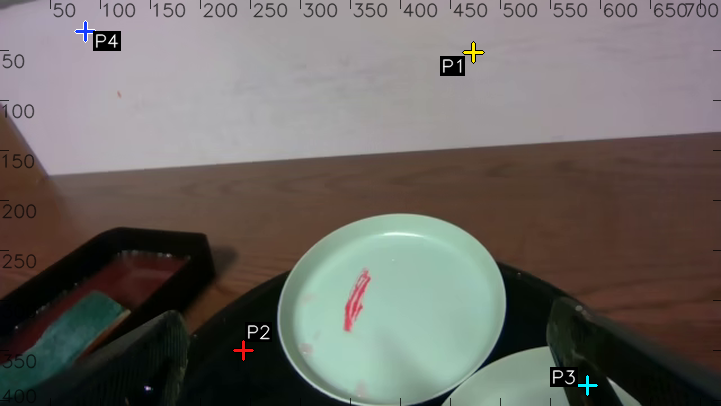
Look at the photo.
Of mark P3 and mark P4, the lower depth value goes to mark P3.
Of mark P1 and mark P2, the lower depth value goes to mark P2.
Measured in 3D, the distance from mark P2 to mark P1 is 0.49m.
